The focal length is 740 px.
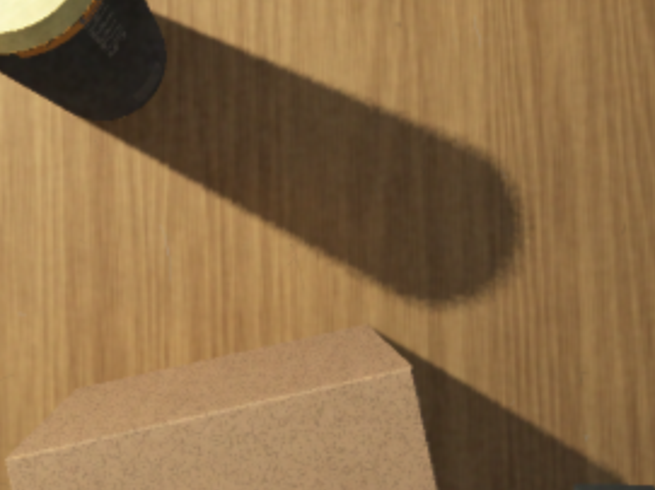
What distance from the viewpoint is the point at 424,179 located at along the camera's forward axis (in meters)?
0.316

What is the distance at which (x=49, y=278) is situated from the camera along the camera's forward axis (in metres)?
0.301

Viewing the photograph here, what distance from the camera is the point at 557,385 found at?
0.325m

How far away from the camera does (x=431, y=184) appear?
316 mm

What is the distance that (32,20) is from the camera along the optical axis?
169 mm

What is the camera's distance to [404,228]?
316mm

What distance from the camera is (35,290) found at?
30.1 centimetres
